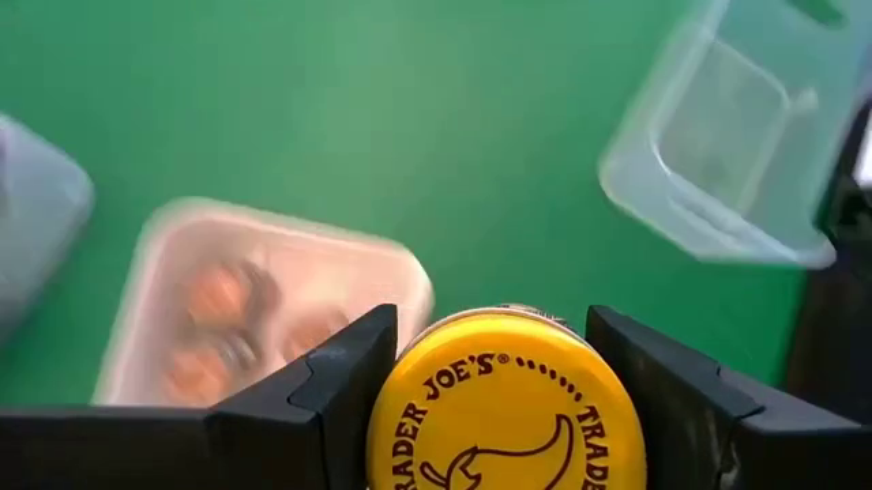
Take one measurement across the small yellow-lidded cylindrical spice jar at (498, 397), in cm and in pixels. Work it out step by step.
Real span ≈ 4.2 cm
Edges: (378, 397), (630, 397)
Span in the image = 630 − 378 = 252 px
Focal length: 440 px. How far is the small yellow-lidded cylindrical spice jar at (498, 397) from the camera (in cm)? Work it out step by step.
Depth = focal length × real span ÷ span in the image = 440 × 4.2 ÷ 252 = 7.3 cm
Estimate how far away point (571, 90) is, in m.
0.345
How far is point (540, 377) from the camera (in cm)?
7.2
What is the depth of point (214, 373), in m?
0.280
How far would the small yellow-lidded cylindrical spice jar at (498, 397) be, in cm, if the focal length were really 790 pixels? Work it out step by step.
Depth = focal length × real span ÷ span in the image = 790 × 4.2 ÷ 252 = 13.2 cm
